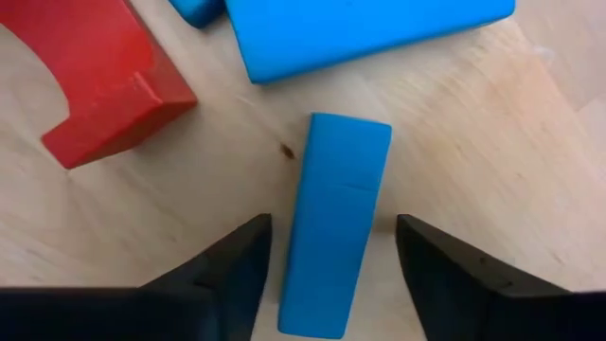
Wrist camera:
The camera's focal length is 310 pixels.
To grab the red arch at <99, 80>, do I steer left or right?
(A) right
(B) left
(B) left
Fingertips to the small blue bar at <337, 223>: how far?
1.4 centimeters.
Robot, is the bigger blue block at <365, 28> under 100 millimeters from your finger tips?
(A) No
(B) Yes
(B) Yes
